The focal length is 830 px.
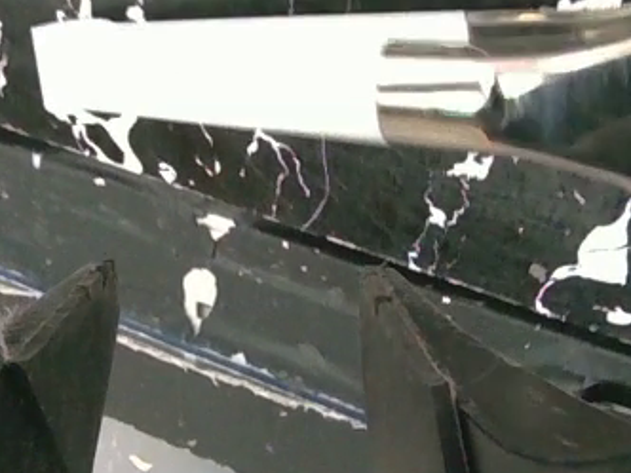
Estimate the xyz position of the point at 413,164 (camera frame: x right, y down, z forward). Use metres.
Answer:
(0.027, -0.020, 0.233)

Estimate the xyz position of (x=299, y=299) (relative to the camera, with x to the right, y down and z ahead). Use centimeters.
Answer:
(-0.6, 2.1, 27.7)

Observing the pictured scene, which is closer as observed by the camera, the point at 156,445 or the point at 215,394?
the point at 215,394

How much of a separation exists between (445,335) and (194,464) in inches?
10.20

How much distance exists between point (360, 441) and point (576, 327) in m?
0.094

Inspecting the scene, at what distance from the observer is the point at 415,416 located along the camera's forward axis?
93 millimetres

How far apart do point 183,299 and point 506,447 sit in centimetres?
24.0

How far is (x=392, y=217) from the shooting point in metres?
0.245

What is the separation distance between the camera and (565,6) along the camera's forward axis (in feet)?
0.640

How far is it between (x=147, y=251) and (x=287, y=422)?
0.081 meters

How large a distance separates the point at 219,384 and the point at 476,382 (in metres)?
0.231

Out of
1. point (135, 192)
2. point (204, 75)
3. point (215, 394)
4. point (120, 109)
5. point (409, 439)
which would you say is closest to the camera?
point (409, 439)

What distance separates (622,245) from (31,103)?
193 mm

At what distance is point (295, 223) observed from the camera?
0.261 meters

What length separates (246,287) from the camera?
0.284 m

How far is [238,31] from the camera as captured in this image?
0.213 meters

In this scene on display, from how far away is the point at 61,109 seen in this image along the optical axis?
0.271 metres

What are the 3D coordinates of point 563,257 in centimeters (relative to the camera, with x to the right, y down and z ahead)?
(6.8, 0.5, 23.0)

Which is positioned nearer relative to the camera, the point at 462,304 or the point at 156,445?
the point at 462,304

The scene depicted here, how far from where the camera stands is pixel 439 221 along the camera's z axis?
23.9cm

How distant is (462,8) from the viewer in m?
0.204

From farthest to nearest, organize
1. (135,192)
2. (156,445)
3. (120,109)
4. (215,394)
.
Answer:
1. (156,445)
2. (215,394)
3. (135,192)
4. (120,109)

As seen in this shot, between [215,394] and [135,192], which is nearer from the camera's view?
[135,192]
